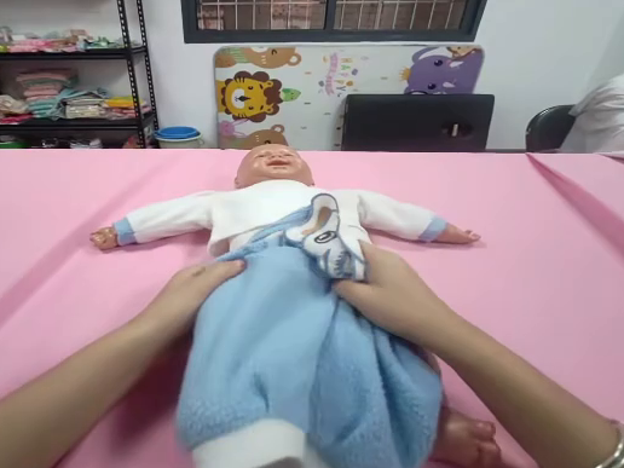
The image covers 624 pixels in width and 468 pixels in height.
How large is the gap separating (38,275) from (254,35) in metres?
2.432

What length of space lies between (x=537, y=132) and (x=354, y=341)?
1.372 metres

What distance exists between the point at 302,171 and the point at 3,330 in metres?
0.401

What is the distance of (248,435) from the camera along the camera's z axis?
8.18 inches

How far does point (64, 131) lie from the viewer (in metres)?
2.049

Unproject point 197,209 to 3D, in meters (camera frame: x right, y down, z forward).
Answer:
(-0.144, -0.040, 0.470)

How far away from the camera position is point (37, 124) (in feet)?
6.489

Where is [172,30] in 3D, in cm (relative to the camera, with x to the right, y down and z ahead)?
(-74.5, -147.2, 177.1)

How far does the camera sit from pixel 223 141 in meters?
2.232

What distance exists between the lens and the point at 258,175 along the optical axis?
511 mm

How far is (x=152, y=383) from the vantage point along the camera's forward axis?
29.2 cm

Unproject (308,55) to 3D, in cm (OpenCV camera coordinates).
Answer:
(-0.6, -137.8, 206.0)

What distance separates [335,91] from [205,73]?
800 millimetres

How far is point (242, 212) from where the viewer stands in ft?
1.513

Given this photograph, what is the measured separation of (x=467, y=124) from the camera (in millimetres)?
2648

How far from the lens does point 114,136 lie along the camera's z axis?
2.071 m

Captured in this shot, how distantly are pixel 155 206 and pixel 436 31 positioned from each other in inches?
98.97
